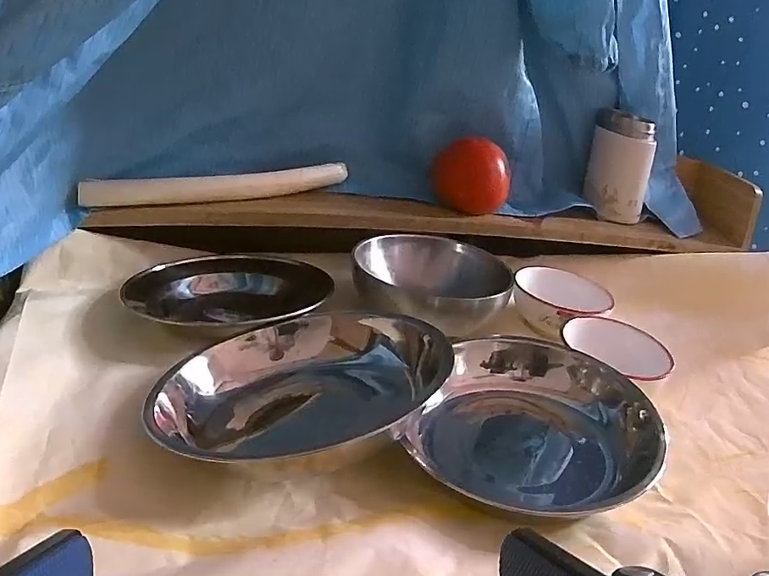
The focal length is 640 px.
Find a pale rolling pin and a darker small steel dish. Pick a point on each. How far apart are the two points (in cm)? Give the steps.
Pale rolling pin: pixel (213, 186), depth ≈ 49.3 cm
Darker small steel dish: pixel (228, 292), depth ≈ 49.9 cm
Gap in the image plane ≈ 8.7 cm
Depth gap = 49.9 - 49.3 = 0.6 cm
Distance = √(gap in the image plane² + depth gap²) = √(8.7² + 0.6²) = 8.7 cm
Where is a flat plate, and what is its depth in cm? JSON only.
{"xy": [539, 440], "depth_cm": 34.8}
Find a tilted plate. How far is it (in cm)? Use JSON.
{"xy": [298, 385], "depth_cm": 38.7}
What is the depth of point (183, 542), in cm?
26.8
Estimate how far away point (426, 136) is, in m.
0.542
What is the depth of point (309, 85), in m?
0.511
